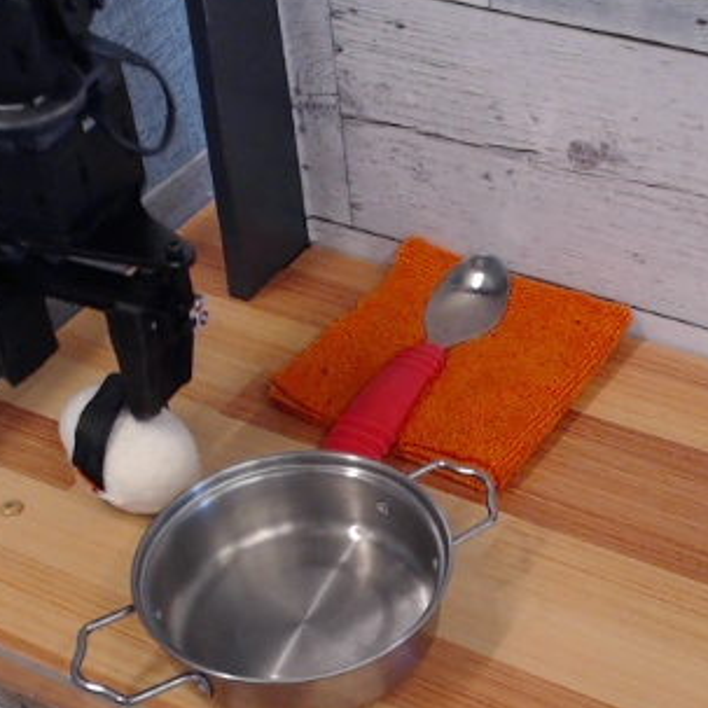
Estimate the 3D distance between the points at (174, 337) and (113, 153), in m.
0.064
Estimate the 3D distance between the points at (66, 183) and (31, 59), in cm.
4.1
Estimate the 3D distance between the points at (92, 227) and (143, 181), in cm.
3.0
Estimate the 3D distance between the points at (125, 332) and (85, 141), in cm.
5.9
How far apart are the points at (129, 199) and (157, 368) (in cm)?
5.5
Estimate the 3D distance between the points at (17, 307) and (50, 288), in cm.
2.8
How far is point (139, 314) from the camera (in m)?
0.444
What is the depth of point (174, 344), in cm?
48.3
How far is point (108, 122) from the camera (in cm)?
44.2
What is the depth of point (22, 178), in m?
0.427
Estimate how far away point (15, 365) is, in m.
0.495
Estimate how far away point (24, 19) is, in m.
0.392
